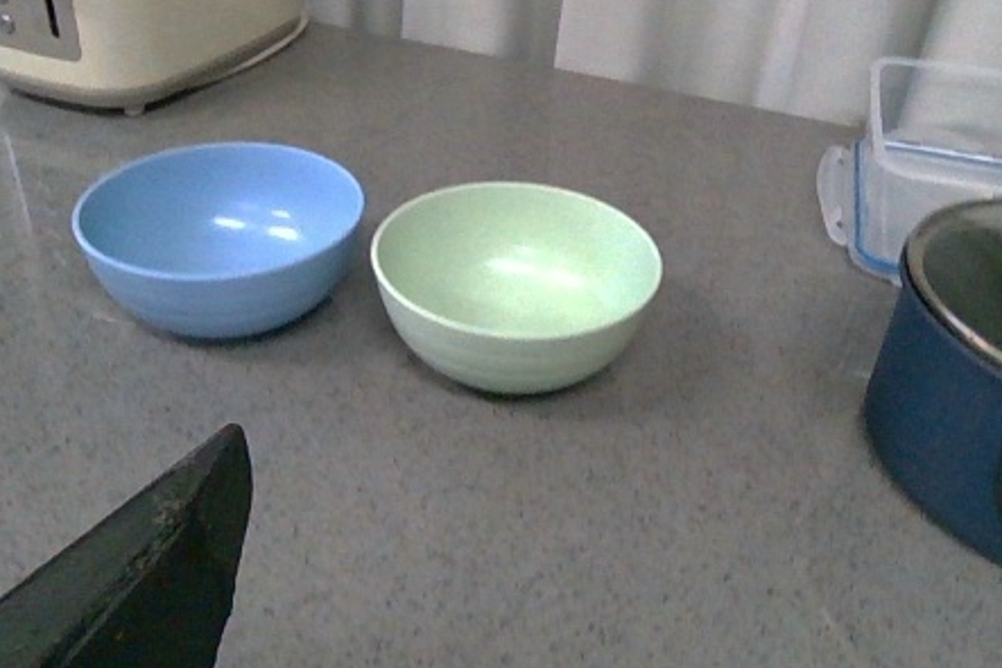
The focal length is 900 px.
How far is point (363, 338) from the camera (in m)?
0.444
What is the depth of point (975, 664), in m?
0.312
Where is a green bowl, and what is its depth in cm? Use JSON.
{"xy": [519, 284], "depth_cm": 47.7}
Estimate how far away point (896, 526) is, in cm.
36.5
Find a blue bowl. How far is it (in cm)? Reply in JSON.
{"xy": [218, 238], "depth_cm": 48.1}
